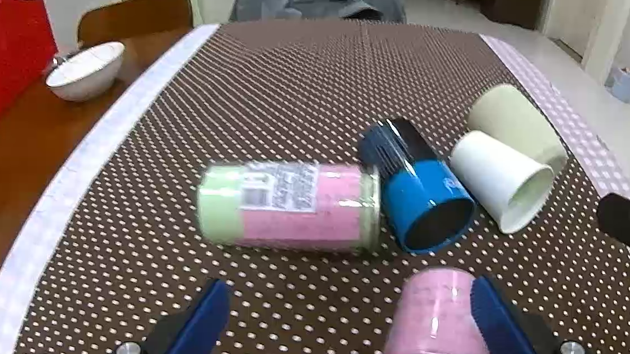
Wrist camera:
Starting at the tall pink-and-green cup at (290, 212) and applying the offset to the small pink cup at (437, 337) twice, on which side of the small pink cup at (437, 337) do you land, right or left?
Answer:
right
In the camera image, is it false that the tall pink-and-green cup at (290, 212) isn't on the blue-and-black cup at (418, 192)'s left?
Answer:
yes
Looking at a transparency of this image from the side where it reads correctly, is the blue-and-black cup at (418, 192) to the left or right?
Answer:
right
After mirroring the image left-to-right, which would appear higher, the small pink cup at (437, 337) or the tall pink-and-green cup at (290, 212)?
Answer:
the tall pink-and-green cup
